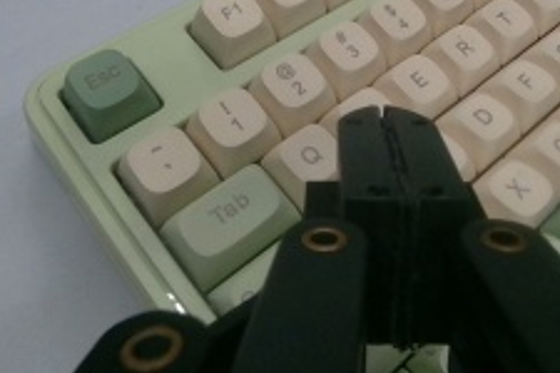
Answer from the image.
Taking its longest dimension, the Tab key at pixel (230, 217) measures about 3 cm.
